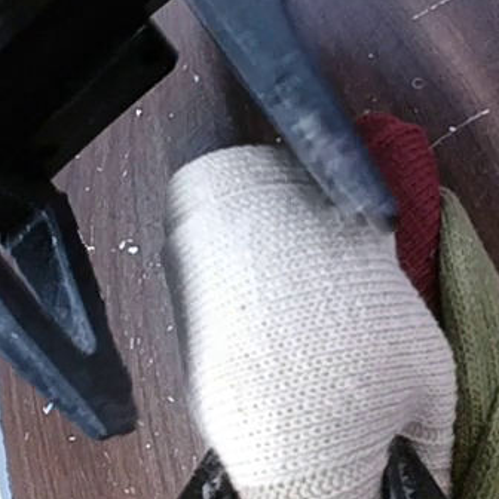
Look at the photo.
The cream knit roll — how much sideways and how much up or down to line up?
right: 0.001 metres / up: 0.036 metres
